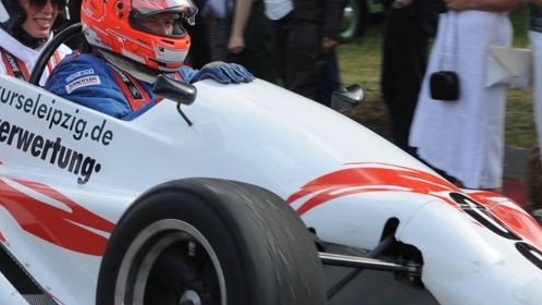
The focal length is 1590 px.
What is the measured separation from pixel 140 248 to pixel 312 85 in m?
4.91

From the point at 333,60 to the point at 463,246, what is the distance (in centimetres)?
503

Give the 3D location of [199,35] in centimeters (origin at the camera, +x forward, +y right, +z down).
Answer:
(1082, -49, -80)

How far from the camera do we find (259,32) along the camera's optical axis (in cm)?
1028

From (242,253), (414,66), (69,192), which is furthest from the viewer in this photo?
(414,66)

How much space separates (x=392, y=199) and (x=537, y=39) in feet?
12.5

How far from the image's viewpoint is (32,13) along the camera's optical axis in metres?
6.54

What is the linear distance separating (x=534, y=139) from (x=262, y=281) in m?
6.95

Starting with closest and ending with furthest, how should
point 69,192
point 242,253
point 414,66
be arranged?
point 242,253
point 69,192
point 414,66

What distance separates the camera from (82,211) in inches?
216

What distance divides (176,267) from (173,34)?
148 cm

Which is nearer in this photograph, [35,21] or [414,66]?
[35,21]

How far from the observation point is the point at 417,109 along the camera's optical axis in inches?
347

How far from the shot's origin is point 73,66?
5904 millimetres

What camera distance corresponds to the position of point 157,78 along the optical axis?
5.39 m

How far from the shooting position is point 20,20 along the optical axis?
257 inches

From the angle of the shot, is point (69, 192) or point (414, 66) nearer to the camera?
point (69, 192)

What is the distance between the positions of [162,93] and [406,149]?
4394 millimetres

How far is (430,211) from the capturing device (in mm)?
4801

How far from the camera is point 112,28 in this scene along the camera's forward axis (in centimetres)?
586

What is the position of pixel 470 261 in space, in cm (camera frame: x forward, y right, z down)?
(463, 57, 31)

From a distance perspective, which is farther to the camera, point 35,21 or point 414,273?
point 35,21

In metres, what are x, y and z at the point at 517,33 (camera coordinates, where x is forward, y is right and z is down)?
(18.59, 2.85, -1.38)
